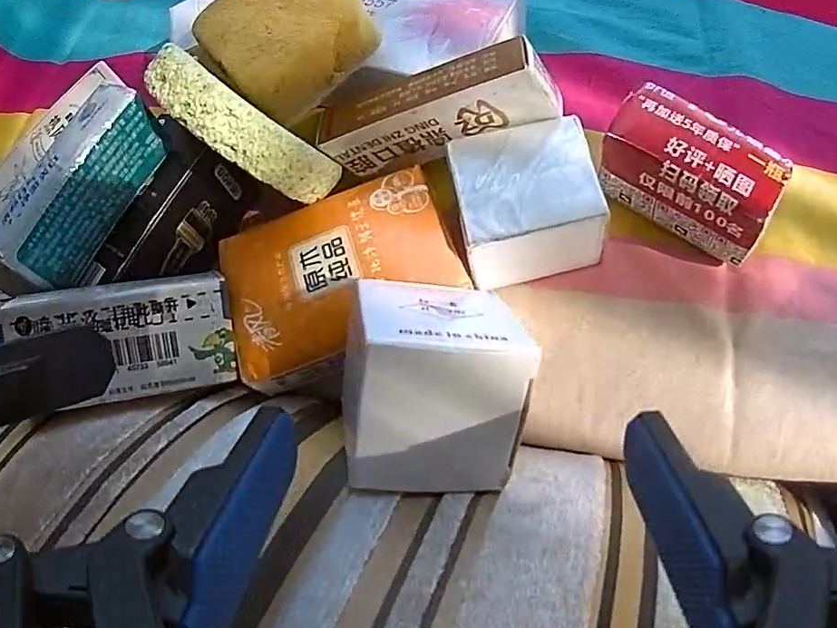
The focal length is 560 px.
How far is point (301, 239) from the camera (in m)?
0.168
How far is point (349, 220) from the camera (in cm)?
16.9
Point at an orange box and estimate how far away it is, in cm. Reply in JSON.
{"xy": [345, 265], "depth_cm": 16.2}
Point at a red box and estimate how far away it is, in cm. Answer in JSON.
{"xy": [695, 174], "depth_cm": 15.0}
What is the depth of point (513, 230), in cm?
15.7
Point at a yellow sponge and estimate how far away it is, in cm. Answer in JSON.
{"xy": [282, 34], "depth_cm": 16.4}
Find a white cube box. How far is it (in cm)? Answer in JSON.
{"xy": [441, 387], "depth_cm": 11.9}
